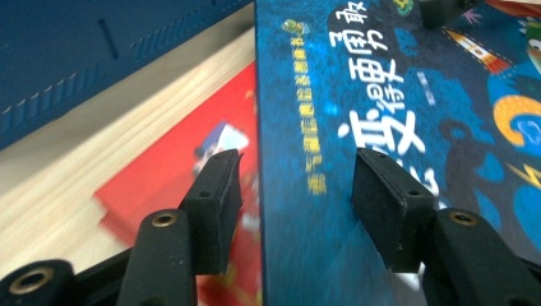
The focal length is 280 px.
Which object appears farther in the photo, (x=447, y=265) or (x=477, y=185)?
(x=477, y=185)

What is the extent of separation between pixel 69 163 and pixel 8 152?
30mm

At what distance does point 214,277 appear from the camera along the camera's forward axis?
0.096 m

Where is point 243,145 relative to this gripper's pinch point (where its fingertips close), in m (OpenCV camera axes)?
(-0.022, -0.011, 0.012)

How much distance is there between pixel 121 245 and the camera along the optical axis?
12.7 cm

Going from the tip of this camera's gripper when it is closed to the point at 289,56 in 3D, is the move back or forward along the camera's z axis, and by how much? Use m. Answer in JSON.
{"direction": "forward", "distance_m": 0.030}

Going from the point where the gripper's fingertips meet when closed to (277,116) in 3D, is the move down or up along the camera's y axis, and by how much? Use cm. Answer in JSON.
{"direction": "up", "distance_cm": 2.2}

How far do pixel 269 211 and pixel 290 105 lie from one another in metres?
0.050

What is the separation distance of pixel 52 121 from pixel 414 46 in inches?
8.46

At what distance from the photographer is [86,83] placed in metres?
0.157

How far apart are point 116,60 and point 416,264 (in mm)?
180

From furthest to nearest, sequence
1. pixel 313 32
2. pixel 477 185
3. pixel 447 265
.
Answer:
pixel 313 32
pixel 477 185
pixel 447 265

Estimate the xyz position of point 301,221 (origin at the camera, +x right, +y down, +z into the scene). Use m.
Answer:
(0.010, 0.022, 0.089)

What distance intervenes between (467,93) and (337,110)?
0.270 ft

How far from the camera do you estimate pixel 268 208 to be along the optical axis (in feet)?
0.299

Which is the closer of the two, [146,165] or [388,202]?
[388,202]

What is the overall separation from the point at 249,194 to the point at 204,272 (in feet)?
0.115

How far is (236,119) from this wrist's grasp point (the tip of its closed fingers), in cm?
4.0

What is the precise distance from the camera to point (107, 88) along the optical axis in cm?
17.0

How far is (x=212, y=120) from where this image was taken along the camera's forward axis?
130 millimetres

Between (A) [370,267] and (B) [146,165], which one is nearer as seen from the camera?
(A) [370,267]

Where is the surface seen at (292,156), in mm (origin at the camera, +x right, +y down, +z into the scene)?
(8, 1, 101)

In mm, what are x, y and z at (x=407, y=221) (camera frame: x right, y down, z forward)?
(33, 17, 67)

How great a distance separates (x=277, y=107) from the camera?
0.117 m

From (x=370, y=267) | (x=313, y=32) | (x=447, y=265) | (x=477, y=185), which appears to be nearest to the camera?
(x=447, y=265)

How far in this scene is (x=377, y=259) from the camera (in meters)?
0.085

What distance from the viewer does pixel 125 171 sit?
11.2 cm
